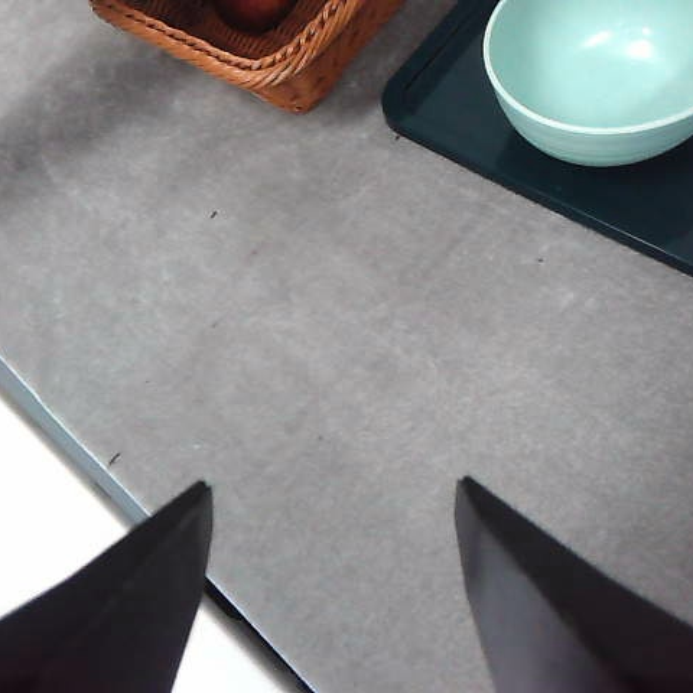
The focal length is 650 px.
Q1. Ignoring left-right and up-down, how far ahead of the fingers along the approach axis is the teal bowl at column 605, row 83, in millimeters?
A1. 281 millimeters

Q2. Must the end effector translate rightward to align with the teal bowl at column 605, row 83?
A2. Yes

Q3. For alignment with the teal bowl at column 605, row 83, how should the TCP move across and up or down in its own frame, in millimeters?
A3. 150 millimeters right and 76 millimeters up

